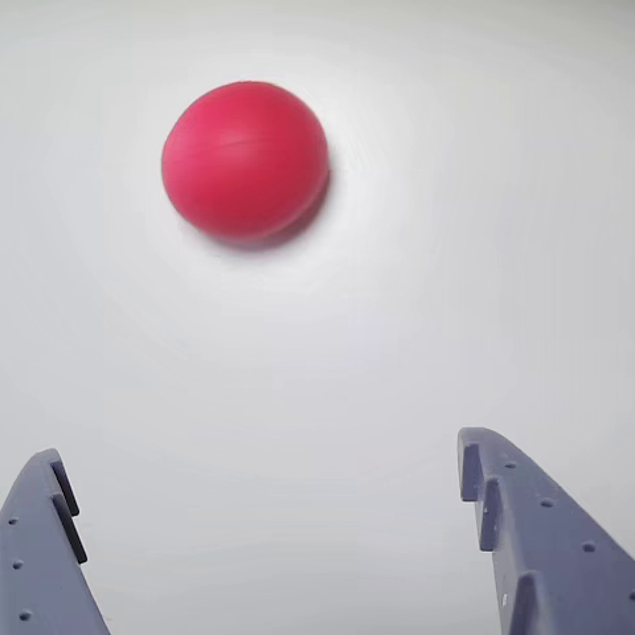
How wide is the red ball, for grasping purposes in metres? 0.058 metres
